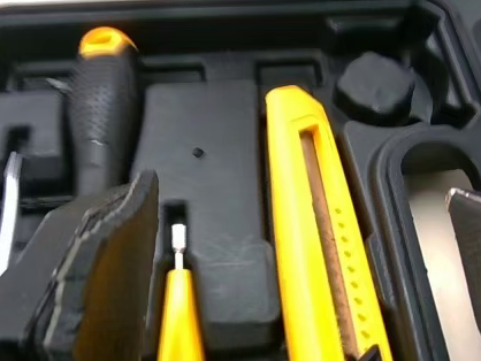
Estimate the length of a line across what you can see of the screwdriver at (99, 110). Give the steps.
True size: about 2.4 cm
Opposite edges: (68, 110), (140, 110)
Size in the image = 140 - 68 = 72 px
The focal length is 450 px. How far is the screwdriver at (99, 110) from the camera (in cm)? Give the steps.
Depth = focal length * true size / size in the image = 450 * 2.4 / 72 = 15.0 cm
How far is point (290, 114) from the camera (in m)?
0.154
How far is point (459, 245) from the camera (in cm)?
9.8
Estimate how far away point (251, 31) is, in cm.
17.6
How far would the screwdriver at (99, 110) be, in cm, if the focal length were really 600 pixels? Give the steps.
Depth = focal length * true size / size in the image = 600 * 2.4 / 72 = 20.0 cm
